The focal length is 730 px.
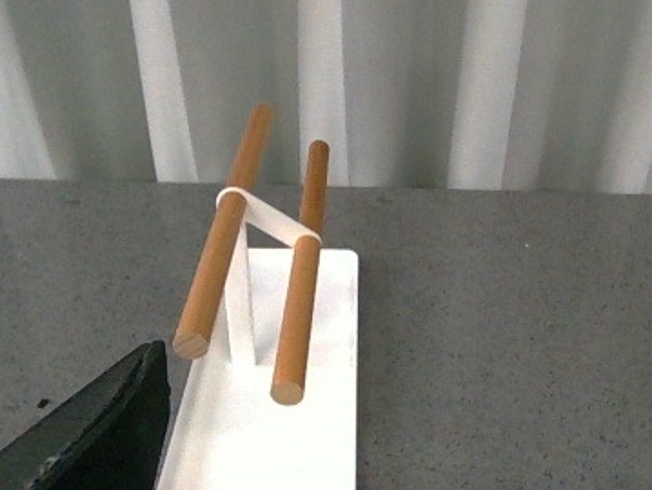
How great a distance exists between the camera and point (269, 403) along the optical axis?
0.465m

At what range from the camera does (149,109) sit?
2.243 feet

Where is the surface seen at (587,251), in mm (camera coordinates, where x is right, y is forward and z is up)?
(227, 612, -6)

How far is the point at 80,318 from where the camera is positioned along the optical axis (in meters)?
0.545

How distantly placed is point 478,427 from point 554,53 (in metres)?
0.349

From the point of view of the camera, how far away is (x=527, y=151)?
0.680 metres

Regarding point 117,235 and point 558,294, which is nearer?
point 558,294

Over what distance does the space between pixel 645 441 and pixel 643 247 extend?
0.234 metres

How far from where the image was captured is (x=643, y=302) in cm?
55.0

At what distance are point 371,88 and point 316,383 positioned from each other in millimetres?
293

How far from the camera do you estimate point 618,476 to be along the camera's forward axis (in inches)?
16.23

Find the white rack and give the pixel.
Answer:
(275,401)

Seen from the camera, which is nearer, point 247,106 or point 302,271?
point 302,271

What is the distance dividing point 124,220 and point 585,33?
44.5 cm

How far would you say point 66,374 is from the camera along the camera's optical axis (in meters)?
0.496

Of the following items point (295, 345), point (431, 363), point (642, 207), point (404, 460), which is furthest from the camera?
point (642, 207)

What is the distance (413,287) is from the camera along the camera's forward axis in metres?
0.571

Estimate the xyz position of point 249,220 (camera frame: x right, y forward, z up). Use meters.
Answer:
(-0.042, 0.409, 0.014)
